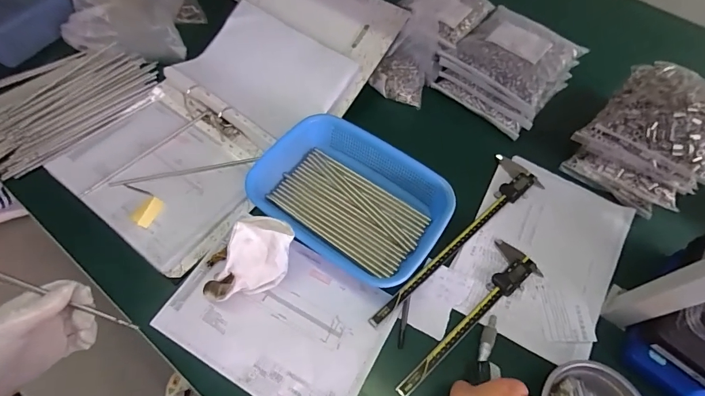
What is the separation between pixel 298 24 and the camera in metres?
0.750

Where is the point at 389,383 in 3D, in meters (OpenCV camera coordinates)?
(0.049, 0.246, 0.514)

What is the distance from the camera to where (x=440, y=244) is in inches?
23.64

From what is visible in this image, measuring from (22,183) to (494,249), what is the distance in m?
0.764

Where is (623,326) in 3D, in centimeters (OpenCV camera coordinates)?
(38.1, 18.0, 54.5)

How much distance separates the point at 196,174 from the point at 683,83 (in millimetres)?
781

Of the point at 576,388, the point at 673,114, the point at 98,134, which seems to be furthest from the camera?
the point at 98,134

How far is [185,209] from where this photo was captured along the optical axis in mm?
623

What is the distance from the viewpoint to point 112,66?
0.736m

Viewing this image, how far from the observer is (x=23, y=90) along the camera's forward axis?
0.703m

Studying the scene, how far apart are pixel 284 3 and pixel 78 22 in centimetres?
37.6

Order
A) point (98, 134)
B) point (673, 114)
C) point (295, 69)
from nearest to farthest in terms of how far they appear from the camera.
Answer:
point (673, 114)
point (98, 134)
point (295, 69)

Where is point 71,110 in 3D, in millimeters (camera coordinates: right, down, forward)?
(-501, -155, 690)

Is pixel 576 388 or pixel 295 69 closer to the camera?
pixel 576 388

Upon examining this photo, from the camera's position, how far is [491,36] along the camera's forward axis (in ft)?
2.246

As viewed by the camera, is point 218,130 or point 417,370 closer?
point 417,370

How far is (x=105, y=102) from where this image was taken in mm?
707

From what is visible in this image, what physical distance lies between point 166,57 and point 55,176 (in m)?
0.288

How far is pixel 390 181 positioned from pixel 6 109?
67.8 centimetres

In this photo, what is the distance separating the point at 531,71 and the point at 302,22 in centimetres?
42.9

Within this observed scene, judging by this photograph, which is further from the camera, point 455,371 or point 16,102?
point 16,102

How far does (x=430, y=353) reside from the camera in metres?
0.531

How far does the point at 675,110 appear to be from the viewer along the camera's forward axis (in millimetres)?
562
